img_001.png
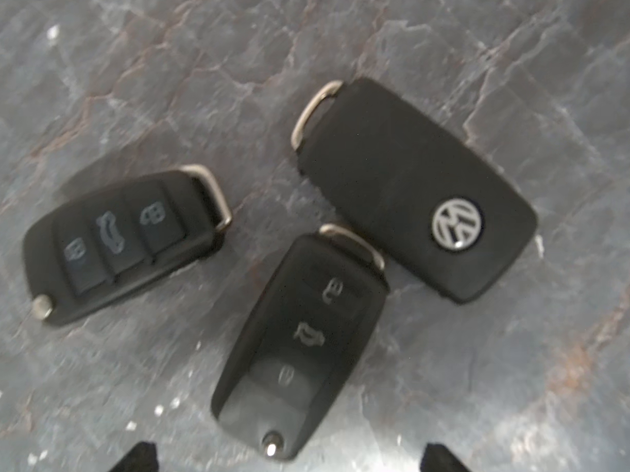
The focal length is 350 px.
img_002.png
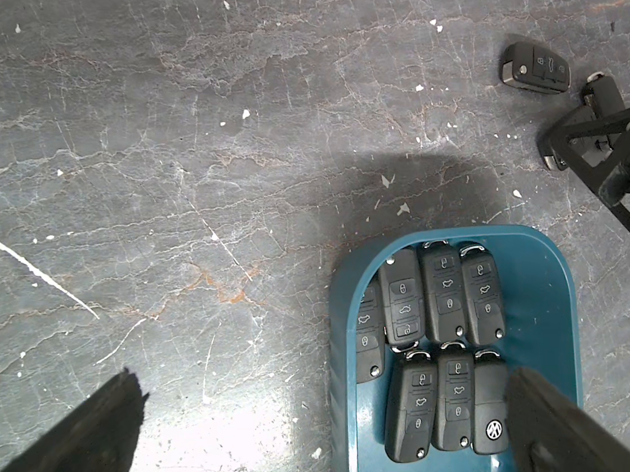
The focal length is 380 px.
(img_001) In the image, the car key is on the left.
